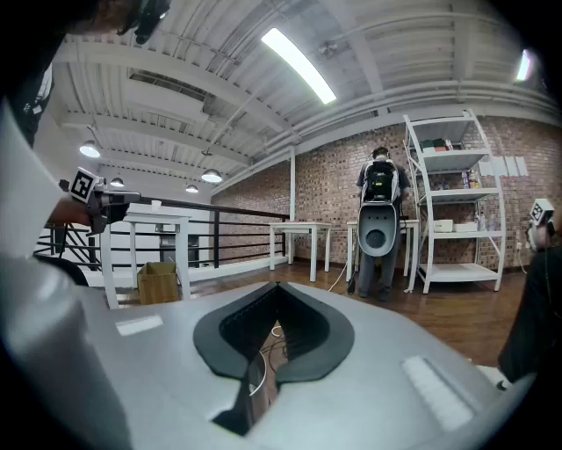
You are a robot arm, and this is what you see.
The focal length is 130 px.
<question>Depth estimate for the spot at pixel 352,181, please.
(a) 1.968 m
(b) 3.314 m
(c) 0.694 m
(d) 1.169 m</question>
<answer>a</answer>
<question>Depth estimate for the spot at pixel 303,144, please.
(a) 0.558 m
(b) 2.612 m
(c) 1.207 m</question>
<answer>b</answer>
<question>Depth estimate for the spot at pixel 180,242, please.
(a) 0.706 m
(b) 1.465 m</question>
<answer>a</answer>
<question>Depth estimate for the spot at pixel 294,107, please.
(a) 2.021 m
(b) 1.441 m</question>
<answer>a</answer>
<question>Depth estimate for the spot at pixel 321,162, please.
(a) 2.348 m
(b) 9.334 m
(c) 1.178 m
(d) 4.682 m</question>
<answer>a</answer>
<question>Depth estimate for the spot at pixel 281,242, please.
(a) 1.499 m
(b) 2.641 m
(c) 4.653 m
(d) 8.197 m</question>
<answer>b</answer>
